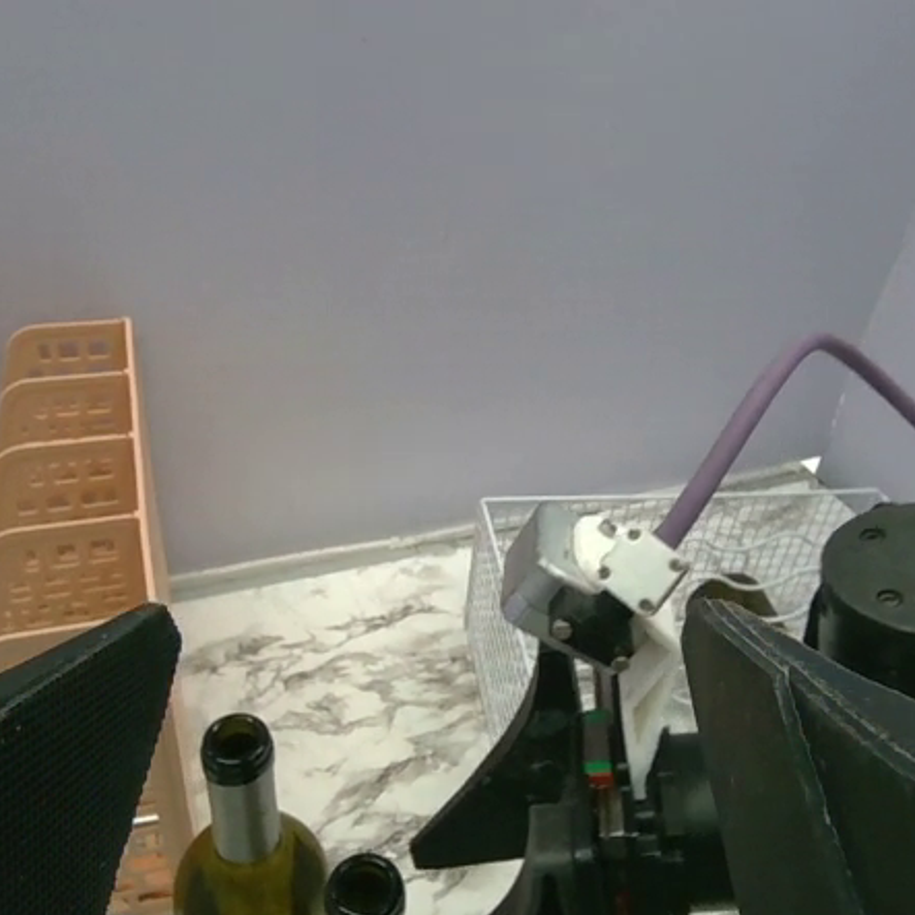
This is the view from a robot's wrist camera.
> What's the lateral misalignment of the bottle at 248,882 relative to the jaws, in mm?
Left by 91 millimeters
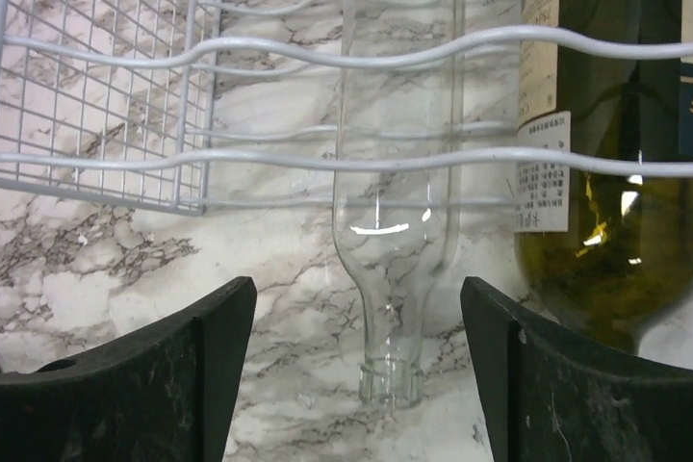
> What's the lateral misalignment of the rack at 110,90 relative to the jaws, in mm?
Left by 179 millimeters
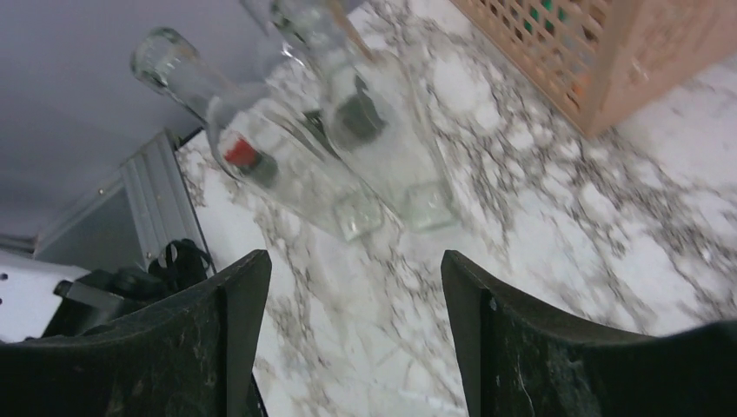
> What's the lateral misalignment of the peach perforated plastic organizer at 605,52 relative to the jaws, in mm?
Right by 163 millimeters
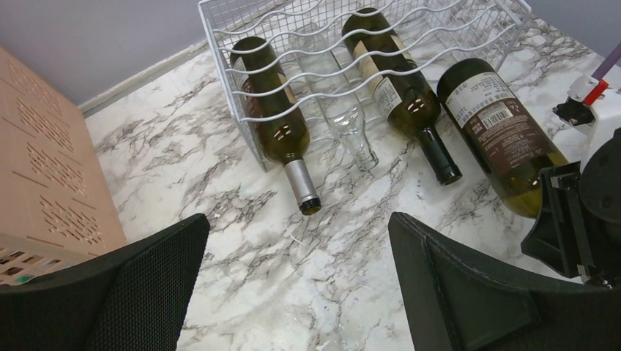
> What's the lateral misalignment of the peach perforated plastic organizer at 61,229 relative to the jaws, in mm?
Left by 260 millimeters
